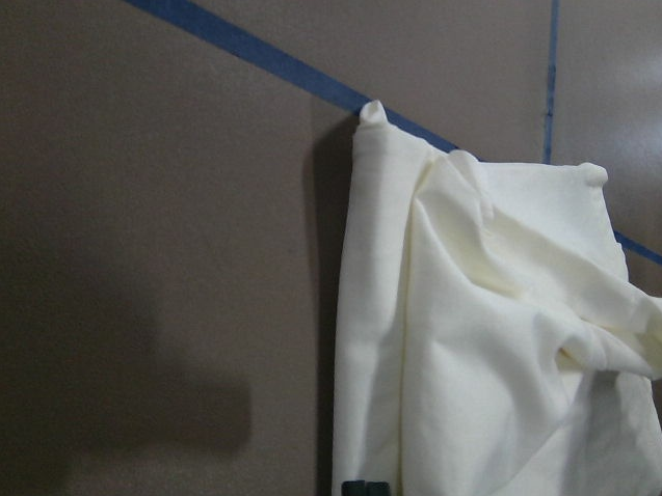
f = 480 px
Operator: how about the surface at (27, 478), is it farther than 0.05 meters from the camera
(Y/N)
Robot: Y
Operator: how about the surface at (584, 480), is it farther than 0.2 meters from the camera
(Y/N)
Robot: Y
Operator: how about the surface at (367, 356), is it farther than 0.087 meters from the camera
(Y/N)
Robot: Y
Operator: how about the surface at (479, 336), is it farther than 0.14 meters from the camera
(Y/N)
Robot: Y
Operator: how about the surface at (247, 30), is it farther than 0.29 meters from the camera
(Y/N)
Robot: N
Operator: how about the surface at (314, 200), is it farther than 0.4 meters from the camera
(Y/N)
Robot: N
